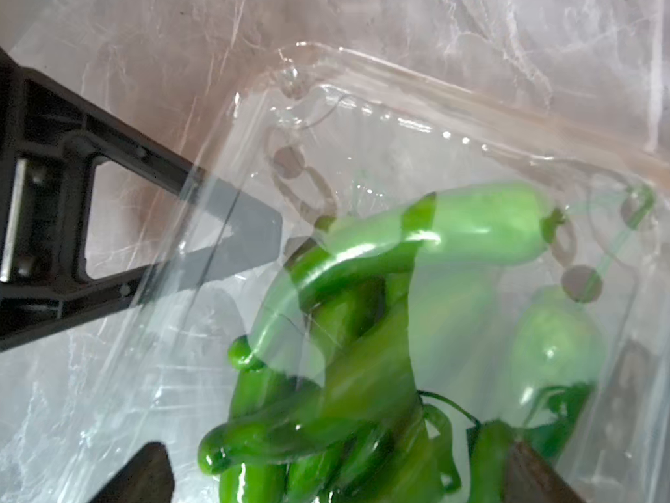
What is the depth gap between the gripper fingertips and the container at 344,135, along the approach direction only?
13.7cm
